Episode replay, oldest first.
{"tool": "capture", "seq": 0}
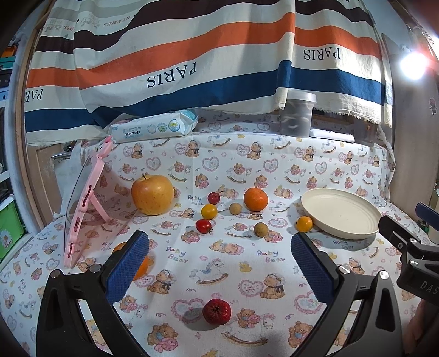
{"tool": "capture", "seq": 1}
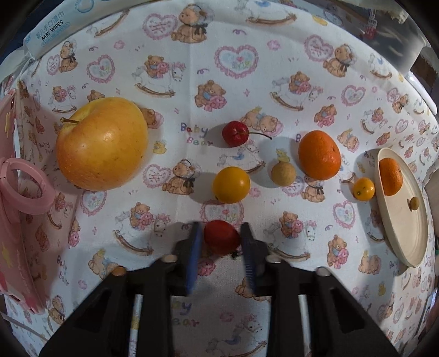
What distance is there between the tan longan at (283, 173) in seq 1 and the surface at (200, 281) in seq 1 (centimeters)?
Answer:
About 11.2 centimetres apart.
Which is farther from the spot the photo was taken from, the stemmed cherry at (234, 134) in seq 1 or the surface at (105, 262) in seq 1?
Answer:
The stemmed cherry at (234, 134) in seq 1 is further away.
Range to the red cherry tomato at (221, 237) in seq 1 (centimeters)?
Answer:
Maybe 11.1 centimetres.
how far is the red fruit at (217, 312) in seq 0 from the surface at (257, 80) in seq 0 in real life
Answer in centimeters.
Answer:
Close to 43.2 centimetres.
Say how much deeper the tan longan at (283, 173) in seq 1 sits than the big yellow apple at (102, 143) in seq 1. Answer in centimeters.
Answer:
I'd say 4.8 centimetres.
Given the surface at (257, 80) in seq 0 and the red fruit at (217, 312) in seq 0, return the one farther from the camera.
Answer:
It's the surface at (257, 80) in seq 0.
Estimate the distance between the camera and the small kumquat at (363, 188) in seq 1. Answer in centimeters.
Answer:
I'd estimate 13.5 centimetres.
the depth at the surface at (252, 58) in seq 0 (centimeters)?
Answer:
About 30.9 centimetres from the camera.
